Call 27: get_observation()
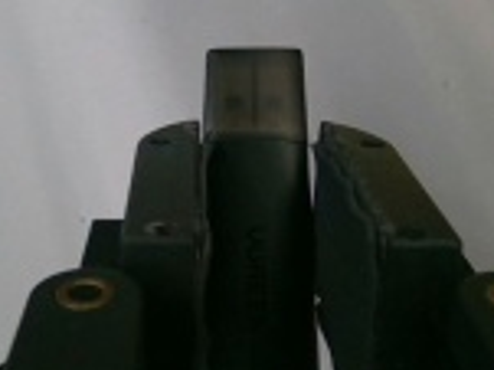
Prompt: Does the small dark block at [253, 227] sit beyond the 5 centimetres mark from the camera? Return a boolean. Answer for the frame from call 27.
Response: true

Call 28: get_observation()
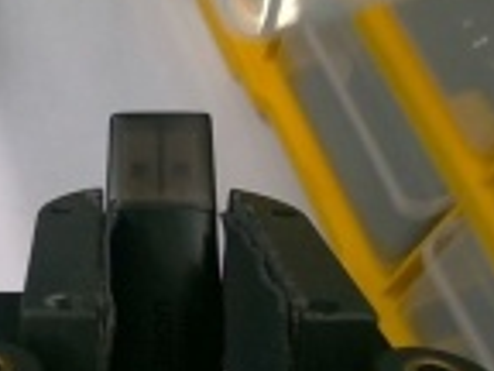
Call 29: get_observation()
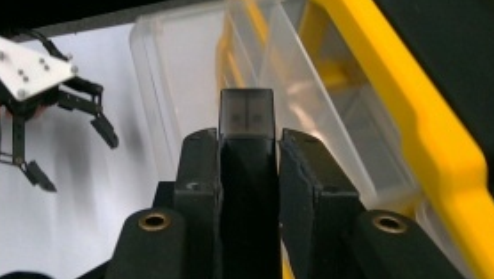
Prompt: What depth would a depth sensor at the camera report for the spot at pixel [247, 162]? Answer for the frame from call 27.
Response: 9.4 centimetres

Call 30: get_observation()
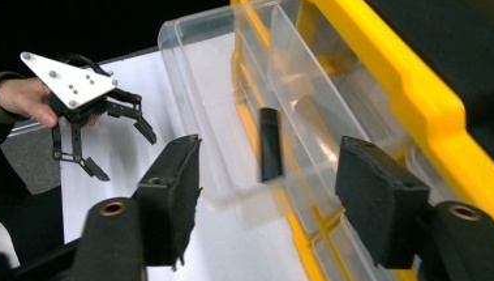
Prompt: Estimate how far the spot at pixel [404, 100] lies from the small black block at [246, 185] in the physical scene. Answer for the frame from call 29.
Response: 9.0 centimetres

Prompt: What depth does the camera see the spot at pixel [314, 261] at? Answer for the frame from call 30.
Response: 35.7 centimetres

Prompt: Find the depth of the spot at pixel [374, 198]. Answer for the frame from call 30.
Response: 8.0 centimetres

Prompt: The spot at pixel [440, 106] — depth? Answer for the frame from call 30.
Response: 11.3 centimetres

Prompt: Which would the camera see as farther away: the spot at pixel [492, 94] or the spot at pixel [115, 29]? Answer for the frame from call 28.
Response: the spot at pixel [115, 29]

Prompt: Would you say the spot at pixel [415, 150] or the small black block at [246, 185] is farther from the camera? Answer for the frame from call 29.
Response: the spot at pixel [415, 150]

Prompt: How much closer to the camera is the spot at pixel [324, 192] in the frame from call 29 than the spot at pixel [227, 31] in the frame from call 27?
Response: 17.7 centimetres

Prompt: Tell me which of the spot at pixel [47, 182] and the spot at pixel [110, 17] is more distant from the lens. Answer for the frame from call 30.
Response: the spot at pixel [47, 182]

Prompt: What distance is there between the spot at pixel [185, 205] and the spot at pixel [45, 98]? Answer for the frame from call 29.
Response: 37.1 centimetres

